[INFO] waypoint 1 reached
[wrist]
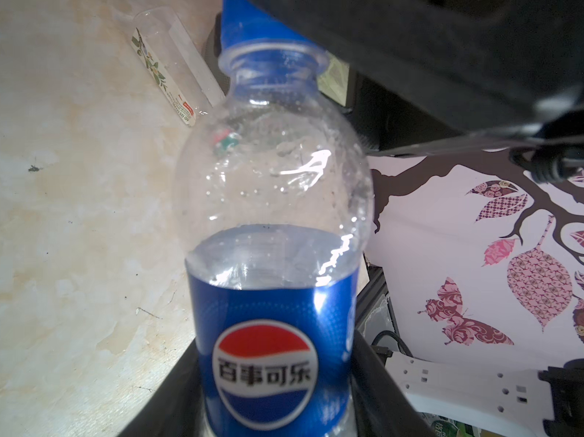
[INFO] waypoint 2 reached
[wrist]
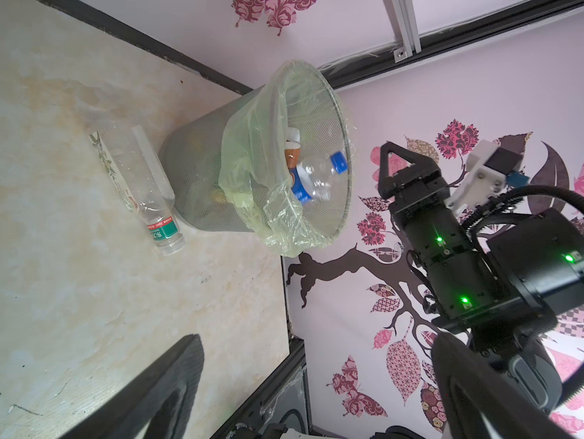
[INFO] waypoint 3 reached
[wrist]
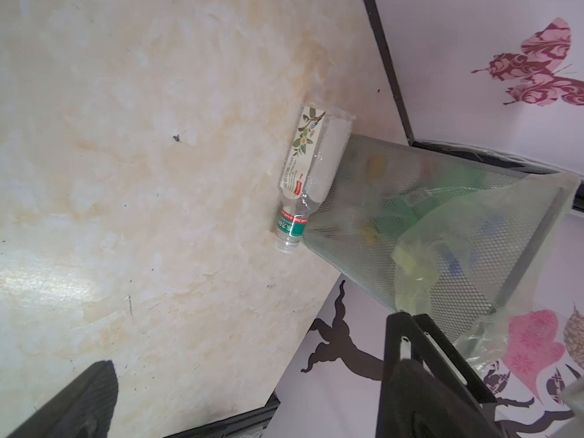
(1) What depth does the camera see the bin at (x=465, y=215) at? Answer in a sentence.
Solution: The camera is 34.9 cm from the bin at (x=465, y=215).
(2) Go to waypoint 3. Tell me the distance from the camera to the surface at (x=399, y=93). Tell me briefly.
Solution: 64.7 cm from the camera.
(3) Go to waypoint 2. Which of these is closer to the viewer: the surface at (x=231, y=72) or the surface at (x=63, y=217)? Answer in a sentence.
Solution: The surface at (x=63, y=217) is nearer.
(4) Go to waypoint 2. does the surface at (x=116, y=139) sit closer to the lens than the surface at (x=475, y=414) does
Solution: no
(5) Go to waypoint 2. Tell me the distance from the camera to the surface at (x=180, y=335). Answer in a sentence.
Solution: It's roughly 48.6 cm from the lens.
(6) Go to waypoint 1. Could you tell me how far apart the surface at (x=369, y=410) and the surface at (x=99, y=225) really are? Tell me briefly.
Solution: About 31.5 cm.
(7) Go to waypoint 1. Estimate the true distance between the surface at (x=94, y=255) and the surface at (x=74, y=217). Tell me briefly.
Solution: ~4.4 cm
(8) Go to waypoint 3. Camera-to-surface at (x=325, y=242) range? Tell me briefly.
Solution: Close to 48.0 cm.
